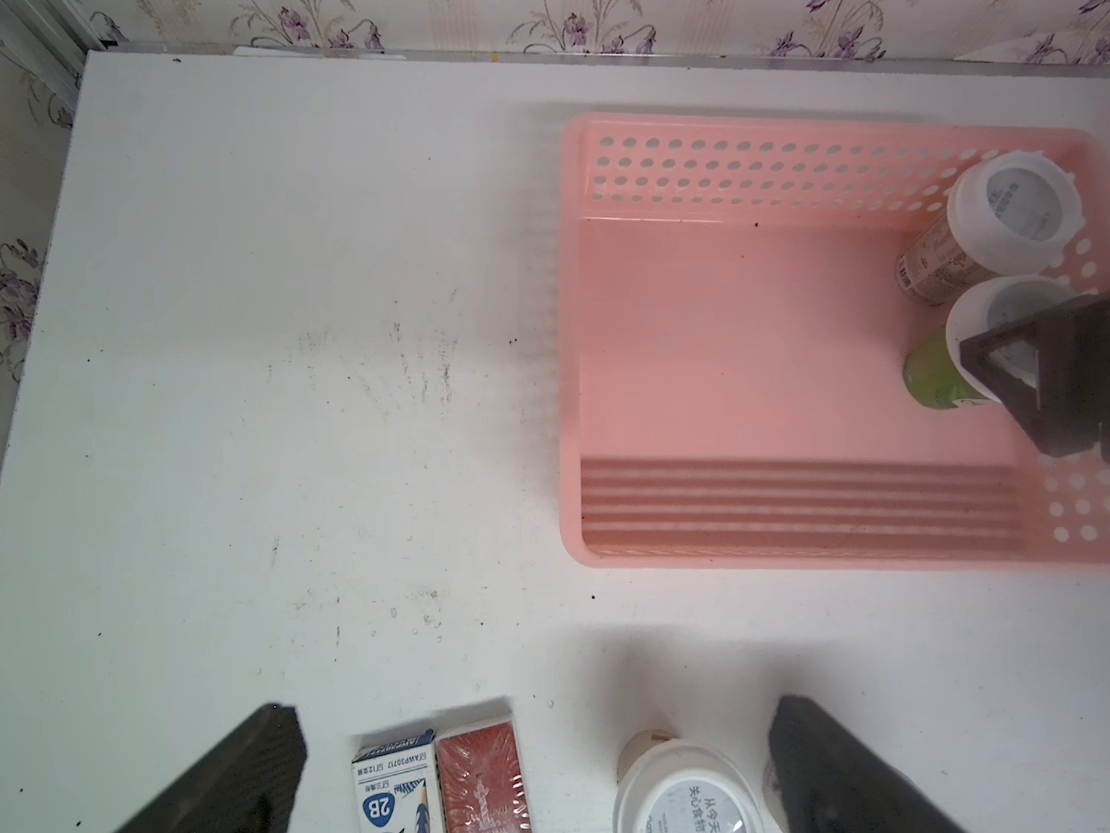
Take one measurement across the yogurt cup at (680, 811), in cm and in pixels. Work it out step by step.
Real size: about 6.7 cm
Edges: (614, 811), (758, 811)
Size in pixels = 758 - 614 = 144 px
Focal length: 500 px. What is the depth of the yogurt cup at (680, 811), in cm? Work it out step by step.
Depth = focal length * real size / size in pixels = 500 * 6.7 / 144 = 23.3 cm
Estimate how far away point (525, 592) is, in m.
0.326
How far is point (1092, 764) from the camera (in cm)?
31.1
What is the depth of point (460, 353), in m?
0.359
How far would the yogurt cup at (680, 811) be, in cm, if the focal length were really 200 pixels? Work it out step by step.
Depth = focal length * real size / size in pixels = 200 * 6.7 / 144 = 9.3 cm
